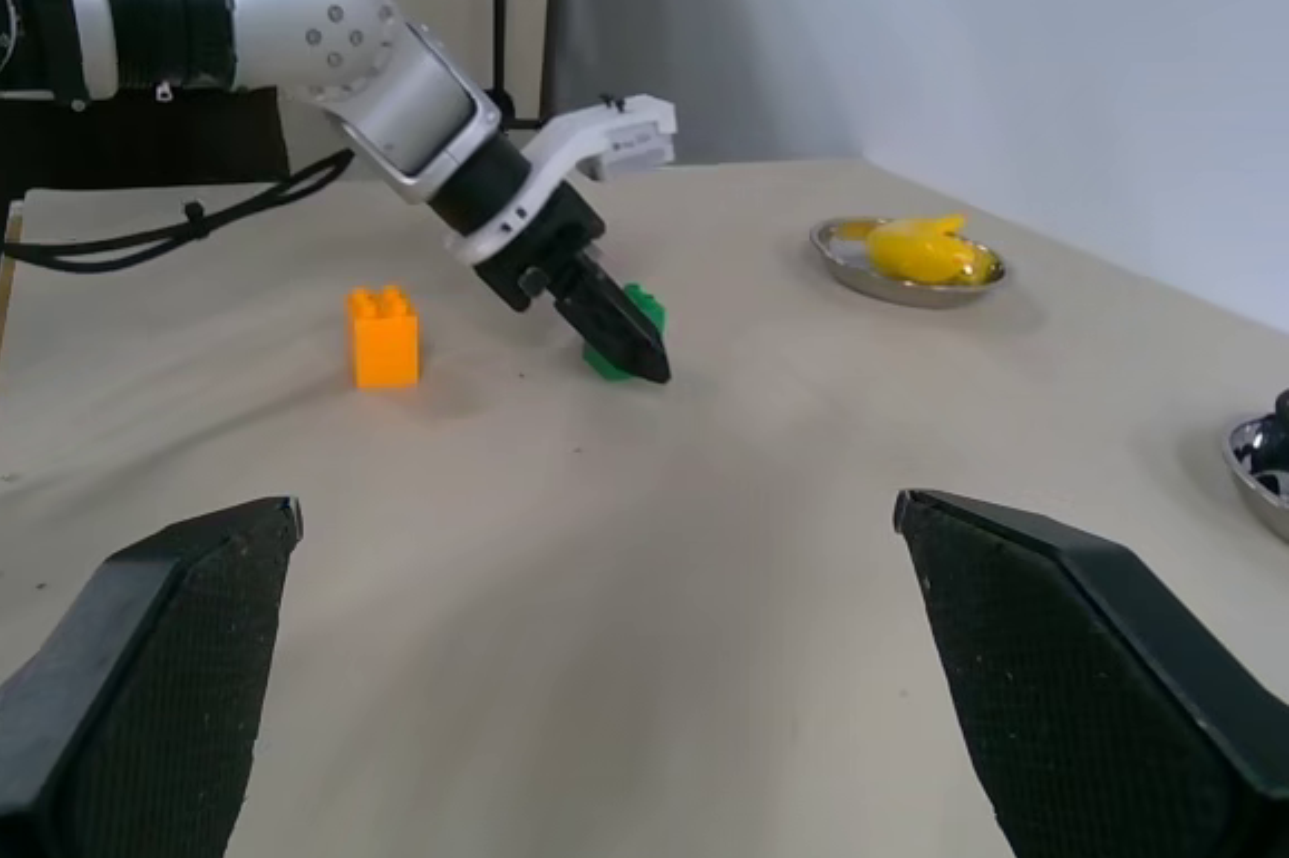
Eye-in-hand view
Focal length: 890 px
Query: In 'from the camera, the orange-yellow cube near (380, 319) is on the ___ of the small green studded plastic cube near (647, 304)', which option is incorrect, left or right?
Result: Right.
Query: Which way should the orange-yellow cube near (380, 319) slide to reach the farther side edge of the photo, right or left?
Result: Right.
